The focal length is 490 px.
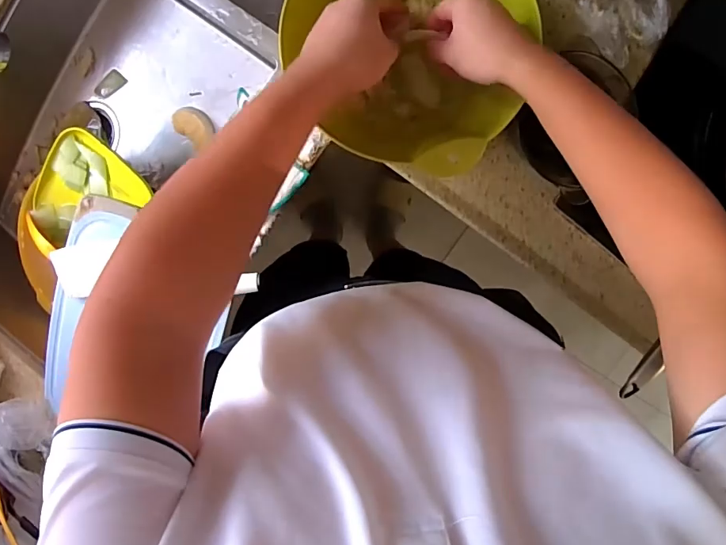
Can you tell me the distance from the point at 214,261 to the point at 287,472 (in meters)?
0.139

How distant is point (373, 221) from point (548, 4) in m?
0.861

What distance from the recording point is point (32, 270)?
0.669m

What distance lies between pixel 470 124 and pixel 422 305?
20.7 centimetres

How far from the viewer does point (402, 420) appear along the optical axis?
10.84 inches

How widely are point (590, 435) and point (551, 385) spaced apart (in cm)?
5.7

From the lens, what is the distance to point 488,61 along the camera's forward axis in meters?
0.355

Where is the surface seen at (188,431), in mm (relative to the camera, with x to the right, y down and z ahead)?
(-105, 98, 270)

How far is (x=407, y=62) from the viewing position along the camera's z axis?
0.466 meters

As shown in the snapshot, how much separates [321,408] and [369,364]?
1.91 inches

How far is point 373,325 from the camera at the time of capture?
0.359 metres

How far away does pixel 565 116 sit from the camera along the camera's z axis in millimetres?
320

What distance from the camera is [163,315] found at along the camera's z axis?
0.877ft

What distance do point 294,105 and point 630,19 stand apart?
40.9cm

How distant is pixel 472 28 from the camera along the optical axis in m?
0.358

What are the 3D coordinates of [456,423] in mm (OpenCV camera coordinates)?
(51, 87, 266)

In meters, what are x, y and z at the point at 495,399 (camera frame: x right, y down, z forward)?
(0.079, 0.079, 0.283)

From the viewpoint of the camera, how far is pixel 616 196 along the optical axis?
313 millimetres
